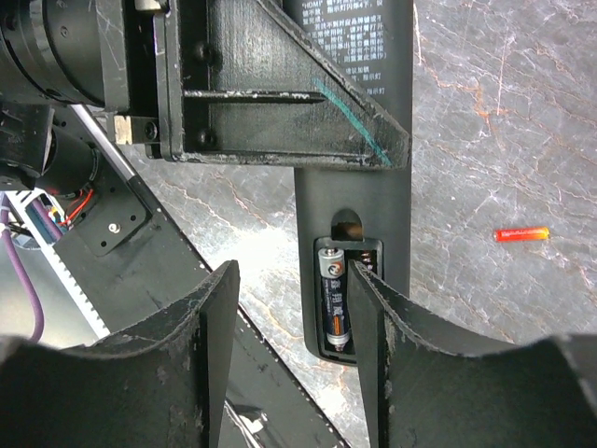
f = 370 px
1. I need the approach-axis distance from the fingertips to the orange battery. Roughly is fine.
Around 11 cm
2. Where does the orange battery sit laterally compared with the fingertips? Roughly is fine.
Right: 21 cm
